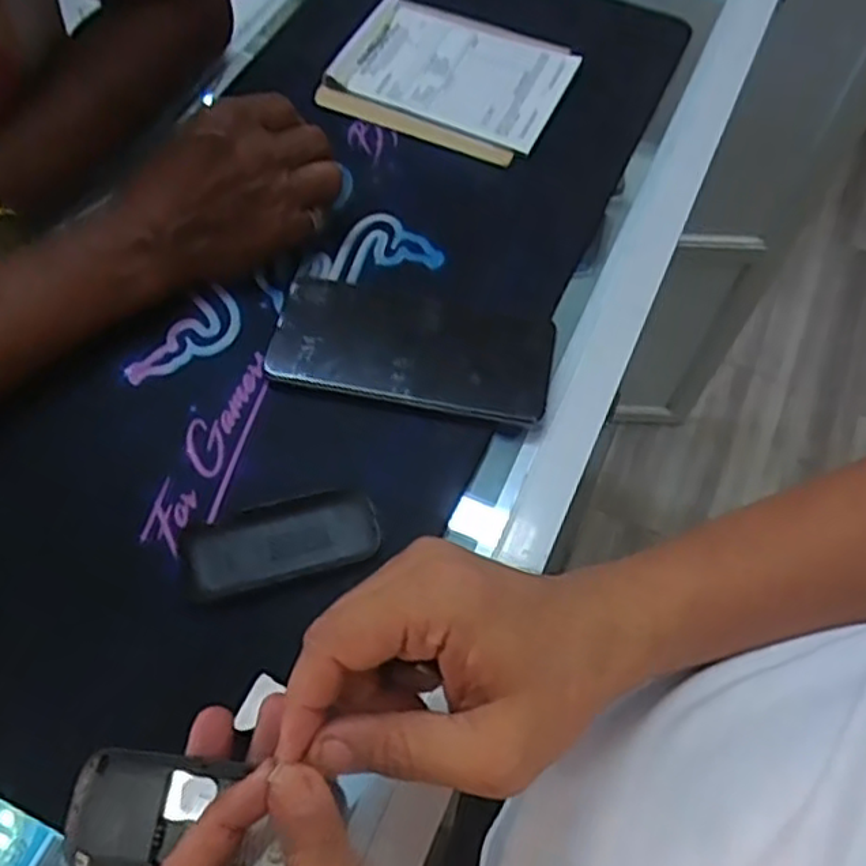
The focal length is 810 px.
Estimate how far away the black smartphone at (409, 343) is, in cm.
49.5
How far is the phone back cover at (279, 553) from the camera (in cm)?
42.9
